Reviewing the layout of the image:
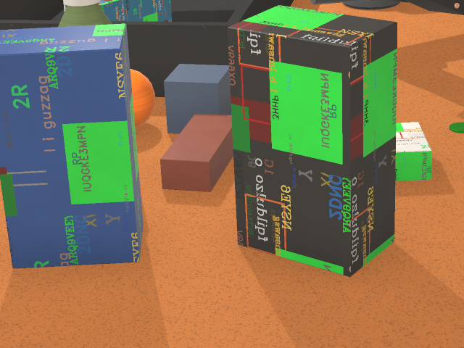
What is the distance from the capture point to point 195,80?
1.02 m

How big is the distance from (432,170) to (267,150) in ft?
0.70

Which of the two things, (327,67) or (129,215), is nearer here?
(327,67)

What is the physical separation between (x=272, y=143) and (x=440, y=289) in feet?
0.49

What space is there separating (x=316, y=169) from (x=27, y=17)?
669mm

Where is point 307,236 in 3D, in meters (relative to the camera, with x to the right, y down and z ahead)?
(0.053, 0.044, 0.790)

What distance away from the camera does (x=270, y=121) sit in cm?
77.4

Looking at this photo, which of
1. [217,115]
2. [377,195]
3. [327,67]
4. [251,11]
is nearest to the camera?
[327,67]

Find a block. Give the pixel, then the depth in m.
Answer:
[199,154], 0.927 m

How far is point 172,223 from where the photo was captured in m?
0.87

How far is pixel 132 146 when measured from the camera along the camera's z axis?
2.636 feet

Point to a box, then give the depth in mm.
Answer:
(69,146), 778 mm

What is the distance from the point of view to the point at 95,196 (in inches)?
31.23

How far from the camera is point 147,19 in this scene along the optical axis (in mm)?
1231

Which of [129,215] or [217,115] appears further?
[217,115]

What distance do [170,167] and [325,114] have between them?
21.2cm

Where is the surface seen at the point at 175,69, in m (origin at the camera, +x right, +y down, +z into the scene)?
(-0.052, -0.097, 1.054)

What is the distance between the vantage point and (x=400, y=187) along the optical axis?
2.997ft

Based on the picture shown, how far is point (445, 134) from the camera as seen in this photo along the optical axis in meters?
1.01
